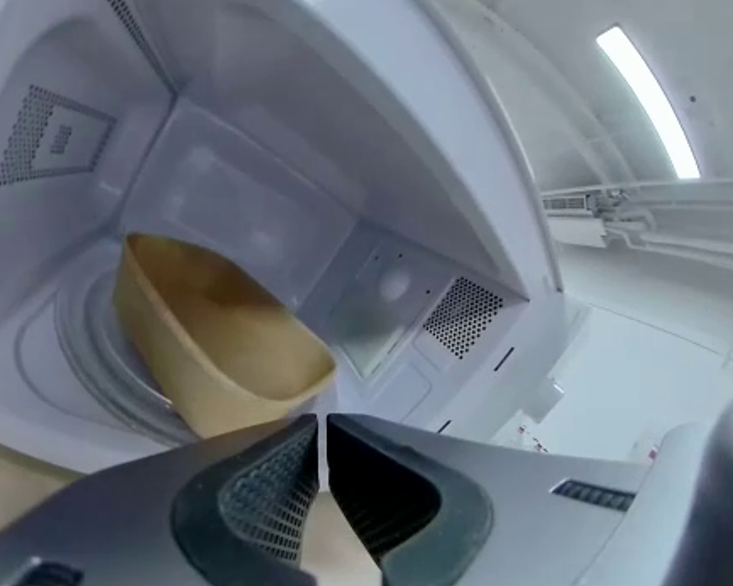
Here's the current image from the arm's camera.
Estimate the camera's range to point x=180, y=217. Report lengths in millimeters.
That's 254 millimeters.

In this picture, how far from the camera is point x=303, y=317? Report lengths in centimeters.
Point x=303, y=317 sits about 36.0 centimeters away.

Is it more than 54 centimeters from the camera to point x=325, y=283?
no

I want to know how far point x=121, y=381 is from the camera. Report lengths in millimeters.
The camera is 94 millimeters from point x=121, y=381.

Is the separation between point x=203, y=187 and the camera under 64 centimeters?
yes

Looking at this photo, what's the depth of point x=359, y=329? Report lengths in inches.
The camera is 10.9 inches from point x=359, y=329.

